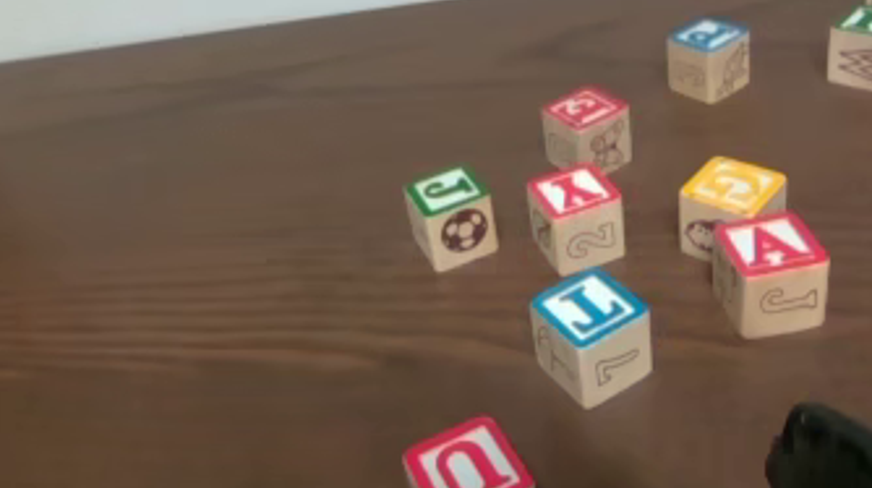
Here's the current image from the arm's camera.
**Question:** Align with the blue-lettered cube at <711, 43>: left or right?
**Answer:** Pretty sure it's right.

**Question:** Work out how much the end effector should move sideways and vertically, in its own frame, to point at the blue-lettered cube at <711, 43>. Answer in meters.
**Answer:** You'd move 0.176 m right and 0.064 m down.

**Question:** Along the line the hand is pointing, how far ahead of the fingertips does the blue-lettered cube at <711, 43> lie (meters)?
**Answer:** It's 0.332 m.

